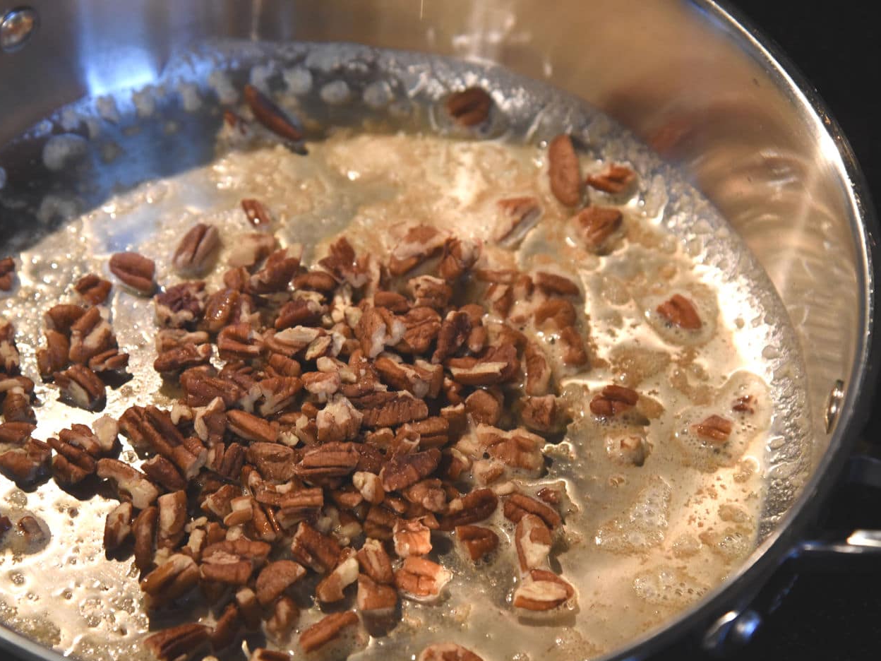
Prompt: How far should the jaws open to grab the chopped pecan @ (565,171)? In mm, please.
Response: 9

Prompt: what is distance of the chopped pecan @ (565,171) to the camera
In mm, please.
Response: 419

